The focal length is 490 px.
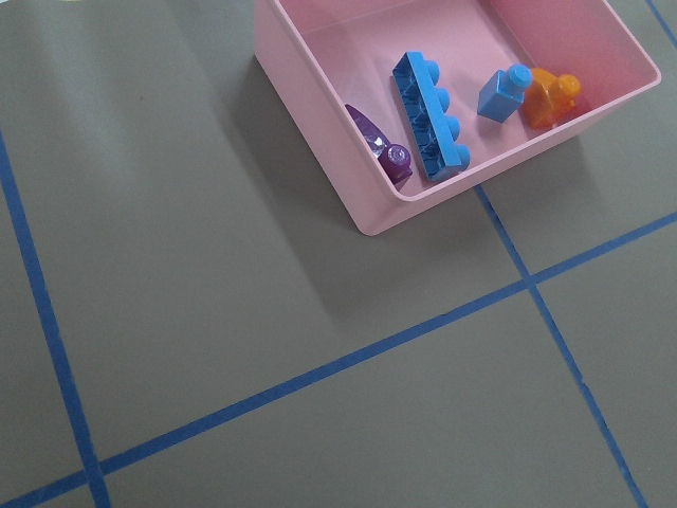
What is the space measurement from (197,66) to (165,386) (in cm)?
29.4

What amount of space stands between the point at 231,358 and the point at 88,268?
13.2 centimetres

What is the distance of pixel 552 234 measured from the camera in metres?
0.503

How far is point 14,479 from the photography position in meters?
0.331

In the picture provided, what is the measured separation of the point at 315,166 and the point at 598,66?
1.047ft

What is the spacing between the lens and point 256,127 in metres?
0.460

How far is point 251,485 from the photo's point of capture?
36.5 centimetres

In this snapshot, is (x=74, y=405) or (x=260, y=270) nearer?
(x=74, y=405)

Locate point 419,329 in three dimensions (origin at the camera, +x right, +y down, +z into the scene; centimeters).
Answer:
(7.1, 6.4, 43.6)

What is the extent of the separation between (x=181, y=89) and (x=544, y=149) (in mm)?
363

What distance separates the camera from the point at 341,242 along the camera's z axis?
444 millimetres

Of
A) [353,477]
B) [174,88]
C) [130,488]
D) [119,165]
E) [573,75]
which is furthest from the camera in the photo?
[573,75]

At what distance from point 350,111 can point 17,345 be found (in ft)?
1.083

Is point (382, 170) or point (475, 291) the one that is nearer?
point (382, 170)

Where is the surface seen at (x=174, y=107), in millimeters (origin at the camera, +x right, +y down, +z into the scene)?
(-150, -136, 446)

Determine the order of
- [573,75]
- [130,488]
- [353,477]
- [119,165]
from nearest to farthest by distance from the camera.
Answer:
[130,488]
[353,477]
[119,165]
[573,75]

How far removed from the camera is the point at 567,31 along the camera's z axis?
1.727ft

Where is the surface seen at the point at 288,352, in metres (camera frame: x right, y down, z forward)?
(-0.041, 0.078, 0.402)

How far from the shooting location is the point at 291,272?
0.424 meters

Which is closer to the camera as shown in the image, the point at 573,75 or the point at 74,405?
the point at 74,405

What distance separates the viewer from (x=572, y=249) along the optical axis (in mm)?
503

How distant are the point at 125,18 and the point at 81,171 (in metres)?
0.165

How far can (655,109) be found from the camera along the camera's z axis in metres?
0.600
